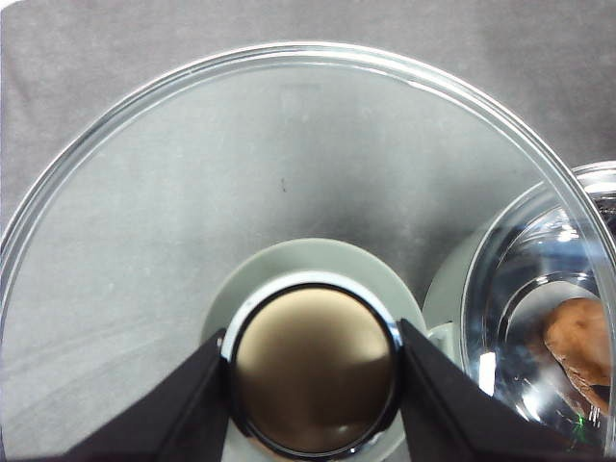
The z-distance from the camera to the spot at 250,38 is 20.5 in.
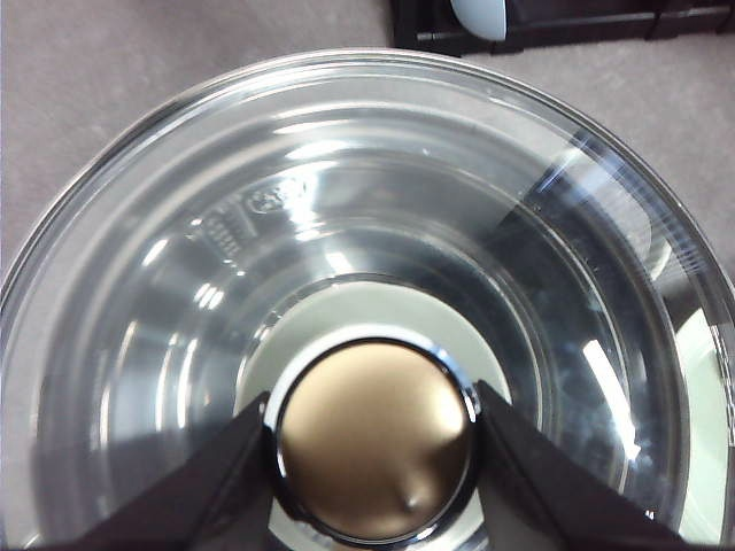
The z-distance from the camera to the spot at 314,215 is 6.8 in.
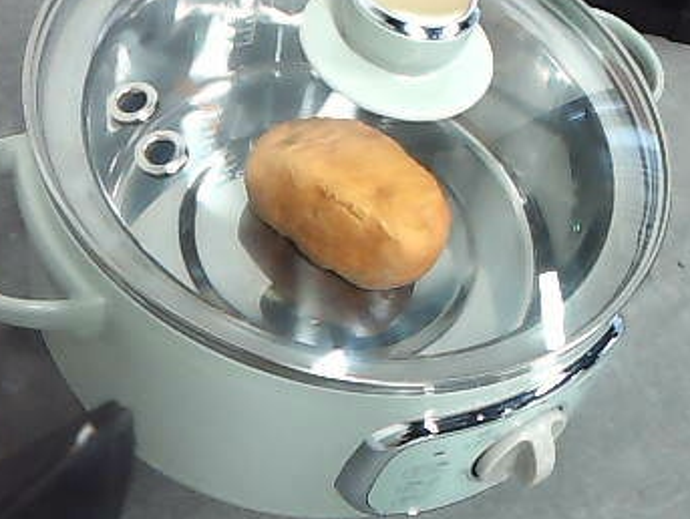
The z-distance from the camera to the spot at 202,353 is 11.4 in.
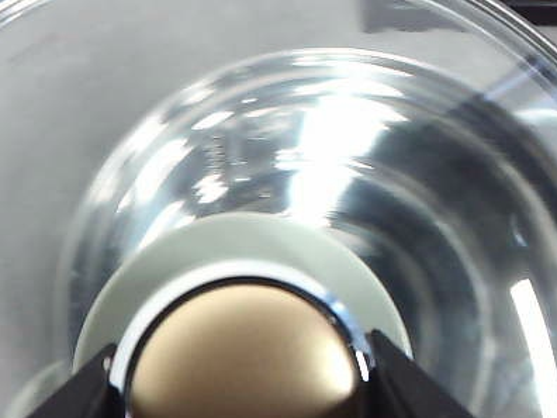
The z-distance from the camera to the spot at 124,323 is 4.7 in.
